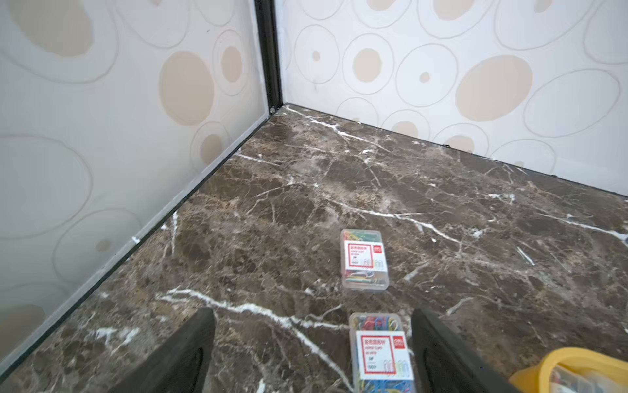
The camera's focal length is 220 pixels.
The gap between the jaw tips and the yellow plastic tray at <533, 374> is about 20.8 centimeters.
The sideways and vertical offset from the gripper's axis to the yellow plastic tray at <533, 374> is 17.5 centimeters right and 10.7 centimeters down.
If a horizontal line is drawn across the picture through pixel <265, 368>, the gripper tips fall above it.
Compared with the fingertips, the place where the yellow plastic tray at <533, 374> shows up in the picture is lower.
